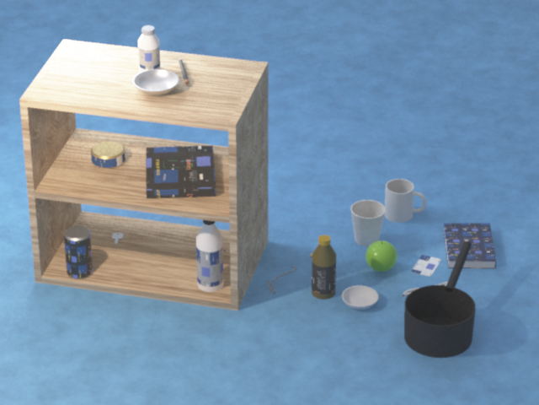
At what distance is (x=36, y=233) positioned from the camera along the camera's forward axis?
446.9cm

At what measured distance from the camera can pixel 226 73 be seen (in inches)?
172.46

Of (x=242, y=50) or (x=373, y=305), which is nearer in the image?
(x=373, y=305)

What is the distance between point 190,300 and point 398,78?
1.31 metres

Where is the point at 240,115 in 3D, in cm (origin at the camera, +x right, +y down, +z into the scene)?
(-6.8, -20.4, 420.7)

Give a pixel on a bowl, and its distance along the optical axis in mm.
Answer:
(156, 82), 4334 mm

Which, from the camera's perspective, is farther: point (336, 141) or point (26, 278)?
point (336, 141)

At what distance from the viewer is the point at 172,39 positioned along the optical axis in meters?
5.69

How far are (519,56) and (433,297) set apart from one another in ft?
4.69

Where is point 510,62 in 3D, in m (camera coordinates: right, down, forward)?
(0.745, -0.431, 5.555)

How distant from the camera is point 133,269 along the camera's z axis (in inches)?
179.88

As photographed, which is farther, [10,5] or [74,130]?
[10,5]

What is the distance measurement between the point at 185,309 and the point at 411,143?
3.327ft

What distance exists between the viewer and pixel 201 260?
4.44 m

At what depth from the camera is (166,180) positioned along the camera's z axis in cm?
440.3

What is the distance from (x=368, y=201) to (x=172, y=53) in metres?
0.66

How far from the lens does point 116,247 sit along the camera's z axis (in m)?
4.65

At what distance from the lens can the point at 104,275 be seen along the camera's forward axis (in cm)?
454.7

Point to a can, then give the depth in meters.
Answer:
(108, 154), 4.484 meters
